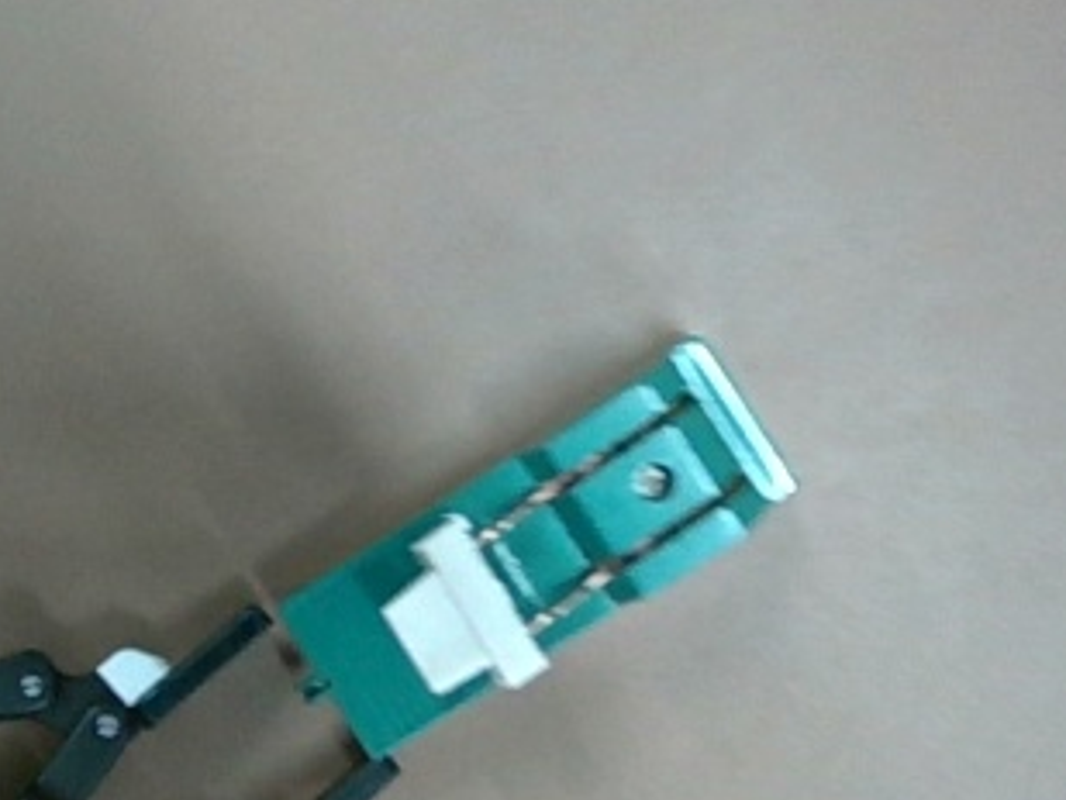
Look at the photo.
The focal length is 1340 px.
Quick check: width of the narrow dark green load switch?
0.041 metres
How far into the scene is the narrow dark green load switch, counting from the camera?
0.290 metres
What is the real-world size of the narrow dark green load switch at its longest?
0.120 metres
